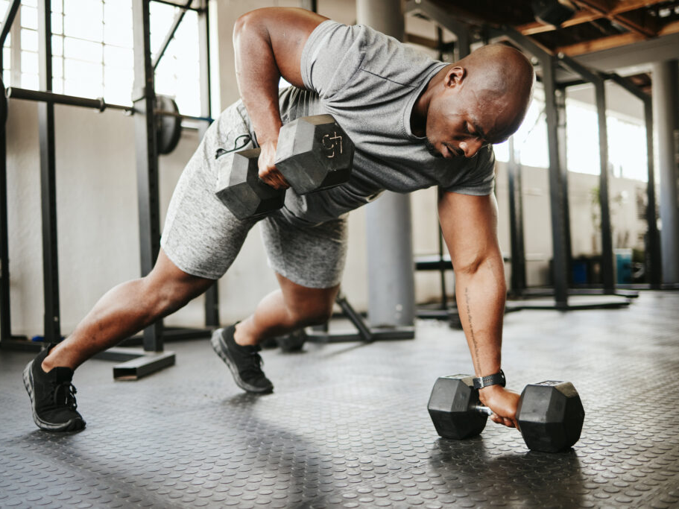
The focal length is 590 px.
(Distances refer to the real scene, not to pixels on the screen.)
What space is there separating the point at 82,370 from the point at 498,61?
2.17 m

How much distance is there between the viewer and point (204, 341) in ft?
11.4

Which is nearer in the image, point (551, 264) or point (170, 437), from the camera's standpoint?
point (170, 437)

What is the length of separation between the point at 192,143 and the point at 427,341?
2.23 m

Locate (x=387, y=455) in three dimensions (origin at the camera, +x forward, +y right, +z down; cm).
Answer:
(116, 9, 39)

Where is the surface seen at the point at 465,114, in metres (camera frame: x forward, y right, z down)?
(1.05, 0.22, -0.25)

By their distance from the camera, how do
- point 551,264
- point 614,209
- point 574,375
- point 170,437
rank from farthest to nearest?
point 614,209 → point 551,264 → point 574,375 → point 170,437

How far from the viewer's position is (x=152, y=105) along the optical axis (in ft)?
8.41

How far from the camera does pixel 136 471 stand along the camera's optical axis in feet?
3.65

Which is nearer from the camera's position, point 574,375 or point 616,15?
point 574,375

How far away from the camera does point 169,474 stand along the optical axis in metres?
1.09

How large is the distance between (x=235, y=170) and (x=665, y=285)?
6979 mm

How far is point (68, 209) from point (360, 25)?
3013 millimetres

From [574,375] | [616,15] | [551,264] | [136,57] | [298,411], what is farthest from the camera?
[551,264]

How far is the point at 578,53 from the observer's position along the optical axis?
22.4ft

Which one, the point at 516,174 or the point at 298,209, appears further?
the point at 516,174

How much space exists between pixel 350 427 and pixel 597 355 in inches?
55.7

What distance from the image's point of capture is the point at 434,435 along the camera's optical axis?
130 centimetres

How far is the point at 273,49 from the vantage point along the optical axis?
1.22 meters

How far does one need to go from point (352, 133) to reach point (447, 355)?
5.19 ft

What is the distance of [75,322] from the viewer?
3.65 meters

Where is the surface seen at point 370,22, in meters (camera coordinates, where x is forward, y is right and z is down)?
(3.55, 0.19, -1.39)

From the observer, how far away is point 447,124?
1077mm
